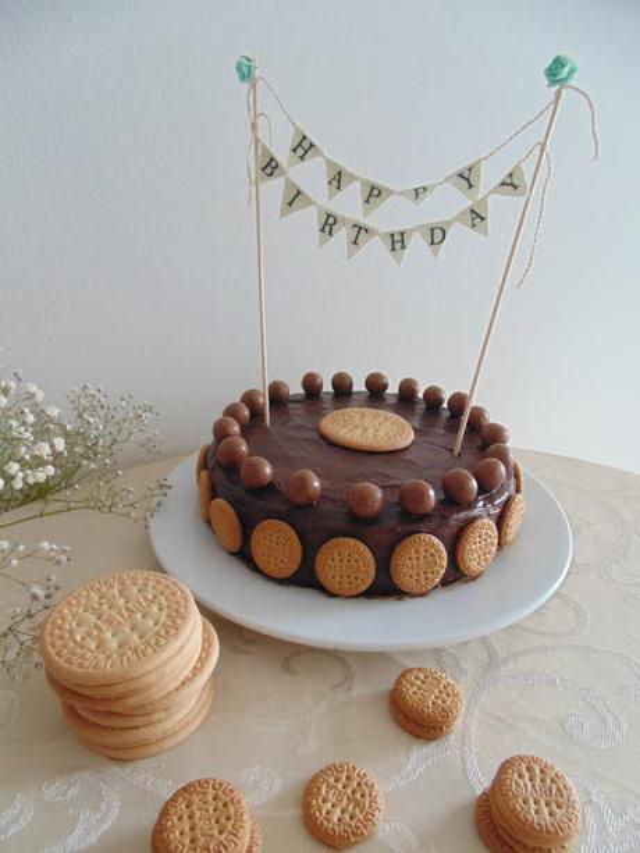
Seen from the camera, the cake bunting topper lies at a depth of 56.8 centimetres.
In camera coordinates, the white cake stand has a depth of 53.3 centimetres.
The wooden skewer stick seen at x=507, y=273 sits 56.0 centimetres from the camera.
